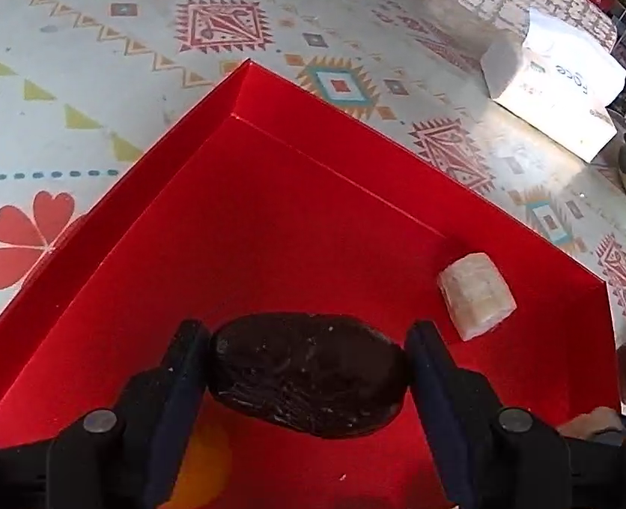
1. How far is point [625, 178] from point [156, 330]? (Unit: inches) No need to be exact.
About 20 inches
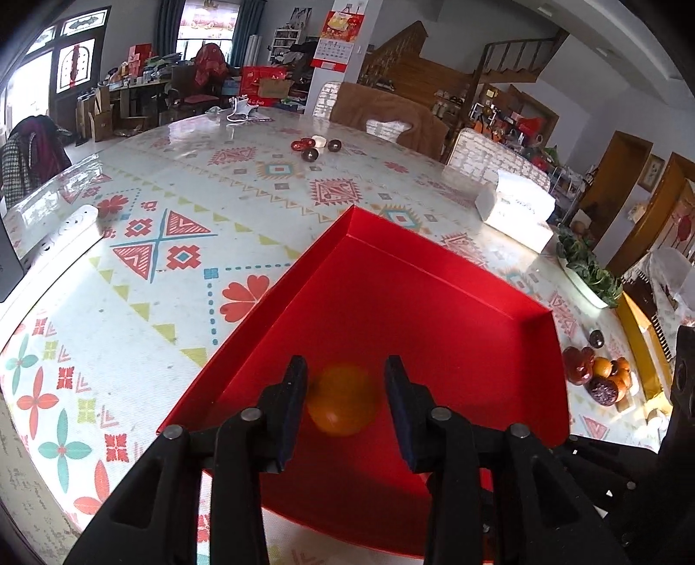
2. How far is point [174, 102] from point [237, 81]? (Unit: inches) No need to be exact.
About 33 inches
